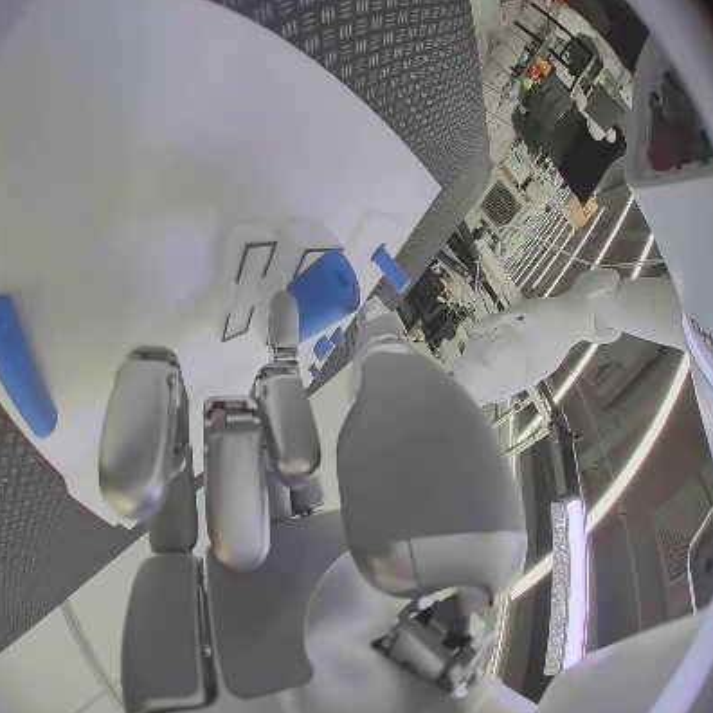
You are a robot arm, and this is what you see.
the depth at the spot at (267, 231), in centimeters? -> That's 12.1 cm.
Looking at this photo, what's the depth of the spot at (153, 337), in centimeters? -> Approximately 10.0 cm.
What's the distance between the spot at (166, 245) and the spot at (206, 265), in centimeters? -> Somewhere around 2.5 cm.
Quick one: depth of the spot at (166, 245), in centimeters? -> Looks like 7.8 cm.
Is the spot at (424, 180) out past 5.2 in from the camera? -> Yep
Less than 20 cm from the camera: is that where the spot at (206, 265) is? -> Yep
